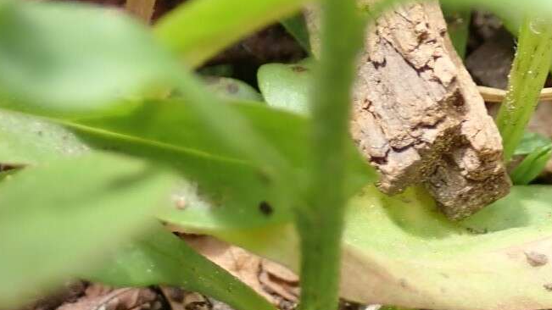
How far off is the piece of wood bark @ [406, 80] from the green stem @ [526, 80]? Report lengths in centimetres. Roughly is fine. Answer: About 1 cm
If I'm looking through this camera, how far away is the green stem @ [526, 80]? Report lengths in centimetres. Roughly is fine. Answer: About 16 cm
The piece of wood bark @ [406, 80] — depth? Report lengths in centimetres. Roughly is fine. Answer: About 16 cm
